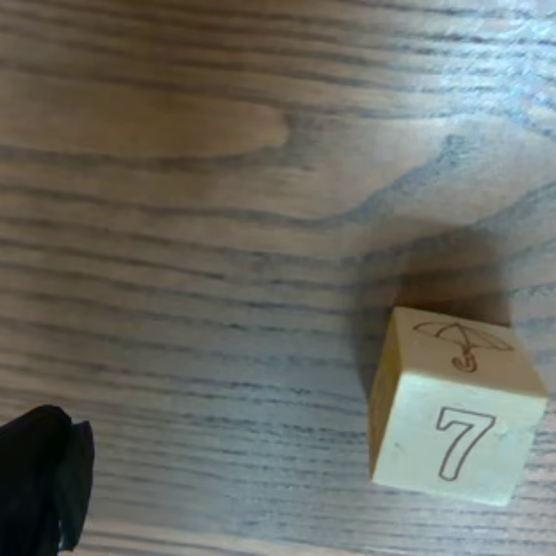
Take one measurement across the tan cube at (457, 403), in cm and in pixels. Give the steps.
Real size ≈ 4.0 cm
Endpoints: (439, 495), (474, 320)
Size in the image = √((474 - 439)² + (495 - 320)²) = 178 px
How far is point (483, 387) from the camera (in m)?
0.113
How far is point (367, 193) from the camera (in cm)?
13.2
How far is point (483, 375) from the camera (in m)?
0.118
